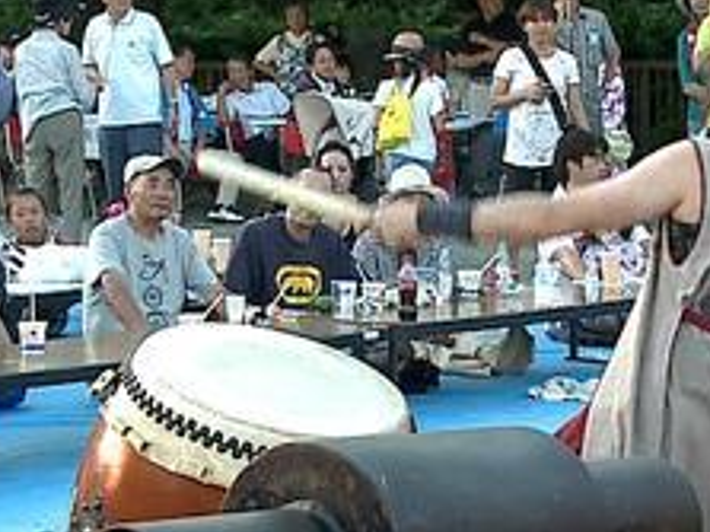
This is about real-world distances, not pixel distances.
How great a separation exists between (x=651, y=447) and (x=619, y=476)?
2.57 metres

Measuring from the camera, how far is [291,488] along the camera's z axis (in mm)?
1596

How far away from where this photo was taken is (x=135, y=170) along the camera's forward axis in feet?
27.1

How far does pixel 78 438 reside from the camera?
8.86m

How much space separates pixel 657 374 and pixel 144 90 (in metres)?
8.36

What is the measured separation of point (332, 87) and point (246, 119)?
33.1 inches

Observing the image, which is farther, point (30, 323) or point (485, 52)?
point (485, 52)

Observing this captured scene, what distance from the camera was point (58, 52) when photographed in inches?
492

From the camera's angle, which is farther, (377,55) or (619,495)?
(377,55)

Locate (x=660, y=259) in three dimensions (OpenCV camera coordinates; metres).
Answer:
(0.56, -0.01, 4.24)

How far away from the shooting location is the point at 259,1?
2363cm

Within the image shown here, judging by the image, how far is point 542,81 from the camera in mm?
12666

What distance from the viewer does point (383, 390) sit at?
468cm

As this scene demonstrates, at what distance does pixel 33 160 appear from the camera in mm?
12798

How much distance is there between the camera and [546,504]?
1610 mm

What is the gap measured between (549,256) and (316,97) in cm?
663

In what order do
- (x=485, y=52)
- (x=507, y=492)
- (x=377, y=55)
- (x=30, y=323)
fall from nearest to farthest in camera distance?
(x=507, y=492), (x=30, y=323), (x=485, y=52), (x=377, y=55)

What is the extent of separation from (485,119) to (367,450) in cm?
1436

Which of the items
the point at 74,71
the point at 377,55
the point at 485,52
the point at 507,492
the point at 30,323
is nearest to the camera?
the point at 507,492

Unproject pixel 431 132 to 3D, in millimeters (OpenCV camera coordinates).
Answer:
(474, -828, 14371)

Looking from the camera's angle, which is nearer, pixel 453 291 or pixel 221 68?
pixel 453 291

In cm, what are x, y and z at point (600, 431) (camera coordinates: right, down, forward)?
(46, 31, 432)

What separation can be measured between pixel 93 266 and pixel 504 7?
1066 cm
